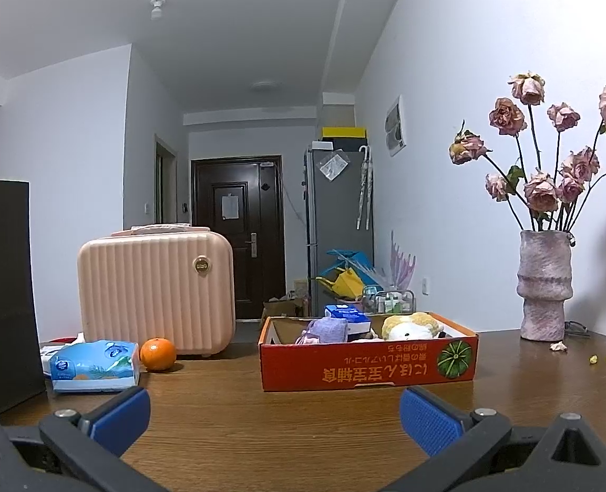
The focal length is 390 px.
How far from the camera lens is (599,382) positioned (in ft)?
1.49

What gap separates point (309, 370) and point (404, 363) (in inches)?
5.38

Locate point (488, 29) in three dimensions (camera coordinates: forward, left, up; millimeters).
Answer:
(1194, -698, 829)

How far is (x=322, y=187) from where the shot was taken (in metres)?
3.31

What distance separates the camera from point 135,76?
292.1 centimetres

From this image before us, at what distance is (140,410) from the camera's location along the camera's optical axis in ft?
0.39

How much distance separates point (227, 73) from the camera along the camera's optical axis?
3639 mm

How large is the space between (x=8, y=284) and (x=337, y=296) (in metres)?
2.76

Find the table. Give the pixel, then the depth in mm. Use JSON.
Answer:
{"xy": [258, 430], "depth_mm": 404}

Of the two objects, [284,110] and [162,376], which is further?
[284,110]

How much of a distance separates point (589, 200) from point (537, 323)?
373 millimetres

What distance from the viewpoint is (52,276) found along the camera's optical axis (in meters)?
2.69

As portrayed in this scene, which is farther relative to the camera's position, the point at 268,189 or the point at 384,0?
the point at 268,189

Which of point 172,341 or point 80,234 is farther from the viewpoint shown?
point 80,234

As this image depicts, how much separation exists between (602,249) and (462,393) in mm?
624

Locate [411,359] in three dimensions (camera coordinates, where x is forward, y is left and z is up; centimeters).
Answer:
(52.9, -15.6, -15.9)

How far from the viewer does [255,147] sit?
4980 mm

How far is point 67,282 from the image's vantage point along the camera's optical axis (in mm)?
2698
